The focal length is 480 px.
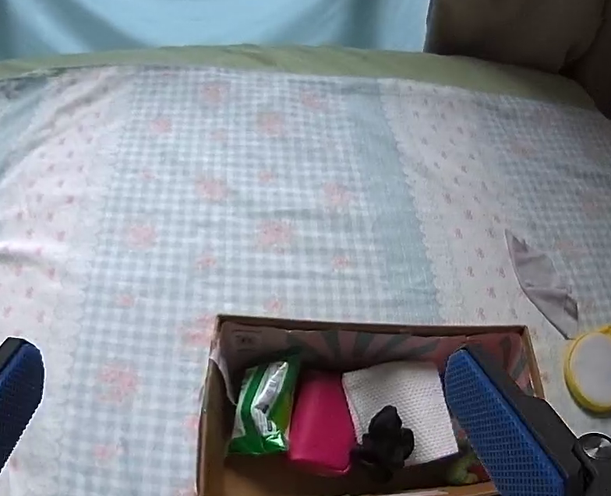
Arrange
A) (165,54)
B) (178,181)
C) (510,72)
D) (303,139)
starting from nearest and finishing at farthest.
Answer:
1. (178,181)
2. (303,139)
3. (165,54)
4. (510,72)

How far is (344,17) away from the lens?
3.456 feet

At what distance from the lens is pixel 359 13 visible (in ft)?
3.435

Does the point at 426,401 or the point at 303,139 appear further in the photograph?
the point at 303,139

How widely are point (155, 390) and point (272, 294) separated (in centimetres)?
17.5

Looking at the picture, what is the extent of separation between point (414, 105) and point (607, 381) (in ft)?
1.759

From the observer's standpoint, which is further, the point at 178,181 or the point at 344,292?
the point at 178,181

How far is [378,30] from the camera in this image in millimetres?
1086

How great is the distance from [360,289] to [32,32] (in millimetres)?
1016

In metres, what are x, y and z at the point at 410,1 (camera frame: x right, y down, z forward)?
(0.263, -0.575, 1.013)

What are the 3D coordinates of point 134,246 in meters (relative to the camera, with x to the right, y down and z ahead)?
(-0.213, 0.000, 0.574)

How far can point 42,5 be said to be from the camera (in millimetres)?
908

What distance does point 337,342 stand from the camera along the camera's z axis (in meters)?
0.458

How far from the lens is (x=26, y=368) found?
3.76 inches

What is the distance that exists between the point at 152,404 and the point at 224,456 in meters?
0.098

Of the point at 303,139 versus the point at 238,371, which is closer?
the point at 238,371

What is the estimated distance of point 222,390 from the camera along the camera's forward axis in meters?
0.425

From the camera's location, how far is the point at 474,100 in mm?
814

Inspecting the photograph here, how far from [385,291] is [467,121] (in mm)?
380

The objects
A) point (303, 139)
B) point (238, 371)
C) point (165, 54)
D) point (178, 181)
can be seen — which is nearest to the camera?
point (238, 371)

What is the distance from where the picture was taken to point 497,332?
459 mm

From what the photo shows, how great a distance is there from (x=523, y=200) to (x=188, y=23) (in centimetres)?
82.8

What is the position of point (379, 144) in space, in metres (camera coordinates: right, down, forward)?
(0.115, -0.158, 0.724)
